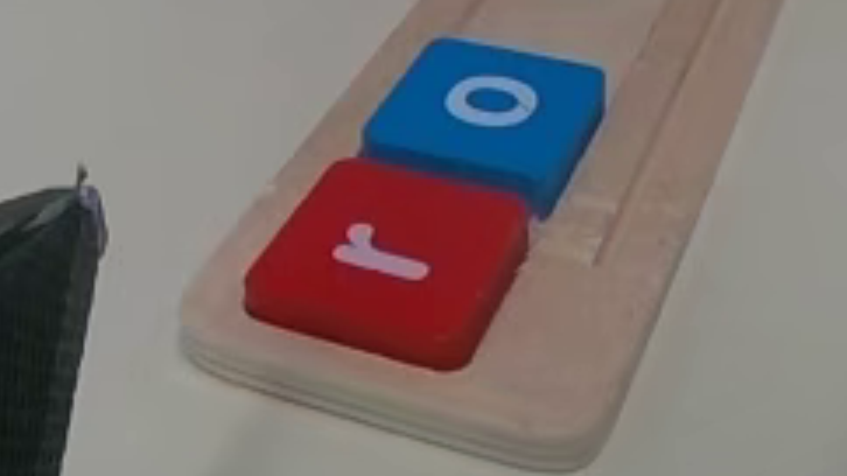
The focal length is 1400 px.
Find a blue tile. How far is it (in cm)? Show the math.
Location: (488, 117)
Edge pixels: (400, 84), (582, 146)
Apparent span = sqrt((582 - 400)^2 + (146 - 84)^2) = 192 px
Actual span ≈ 3.5 cm
Depth = focal length * actual span / apparent span = 1400 * 3.5 / 192 = 25.5 cm
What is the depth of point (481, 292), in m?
0.209
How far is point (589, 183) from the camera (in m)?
0.236
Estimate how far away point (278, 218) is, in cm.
23.3
